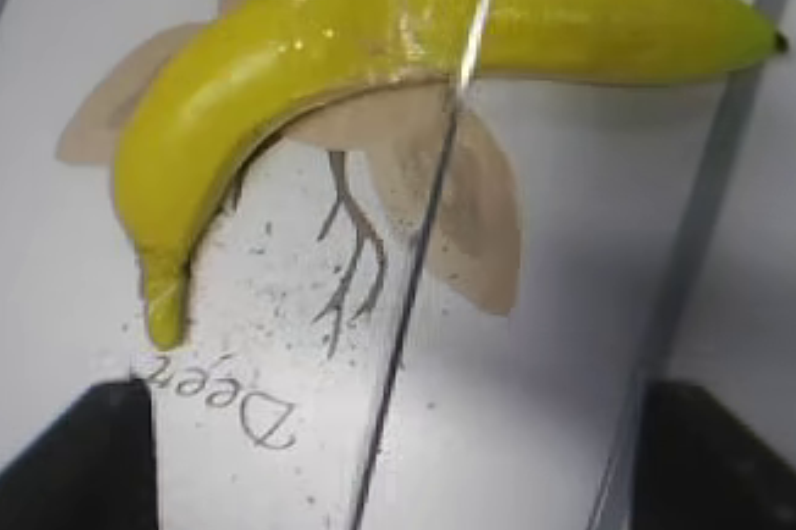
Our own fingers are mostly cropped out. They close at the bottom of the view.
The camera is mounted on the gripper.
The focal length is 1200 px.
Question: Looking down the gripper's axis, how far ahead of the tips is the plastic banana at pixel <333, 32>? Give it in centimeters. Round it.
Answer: 19cm

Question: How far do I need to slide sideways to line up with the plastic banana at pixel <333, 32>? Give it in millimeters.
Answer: 12mm left

